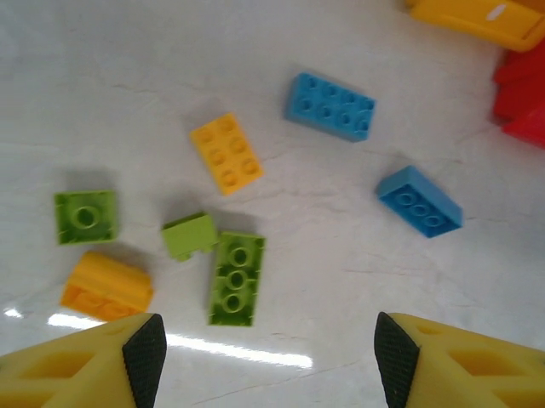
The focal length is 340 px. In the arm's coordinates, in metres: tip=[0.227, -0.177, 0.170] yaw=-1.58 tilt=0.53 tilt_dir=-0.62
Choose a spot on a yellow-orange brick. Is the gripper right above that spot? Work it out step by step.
Yellow-orange brick: pixel (227, 153)
Going straight down, the gripper lands at: (205, 255)
Offset right in the picture ≈ 0.016 m
Offset up in the picture ≈ 0.066 m
Picture right, in the arm's axes = (cos(yaw), sin(yaw)) = (cos(-1.58), sin(-1.58)) = (-0.009, -1.000)
Picture up, in the arm's axes = (-sin(yaw), cos(yaw)) = (1.000, -0.009)
Move = offset right * picture right + offset up * picture up = 0.016 * (-0.009, -1.000) + 0.066 * (1.000, -0.009) = (0.066, -0.017) m
New position = tip + move = (0.227, -0.177) + (0.066, -0.017) = (0.293, -0.194) m
Distance to move = sqrt(0.066^2 + (-0.017)^2) = 0.068 m
Lined up (within 0.02 m)? 0.068 >= 0.02, so no
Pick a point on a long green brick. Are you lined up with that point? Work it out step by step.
Long green brick: pixel (236, 277)
Going straight down, the gripper lands at: (205, 255)
Offset right in the picture ≈ 0.022 m
Offset up in the picture ≈ -0.018 m
Picture right, in the arm's axes = (cos(yaw), sin(yaw)) = (cos(-1.58), sin(-1.58)) = (-0.009, -1.000)
Picture up, in the arm's axes = (-sin(yaw), cos(yaw)) = (1.000, -0.009)
Move = offset right * picture right + offset up * picture up = 0.022 * (-0.009, -1.000) + (-0.018) * (1.000, -0.009) = (-0.018, -0.022) m
New position = tip + move = (0.227, -0.177) + (-0.018, -0.022) = (0.209, -0.199) m
Distance to move = sqrt((-0.018)^2 + (-0.022)^2) = 0.028 m
Lined up (within 0.02 m)? 0.028 >= 0.02, so no
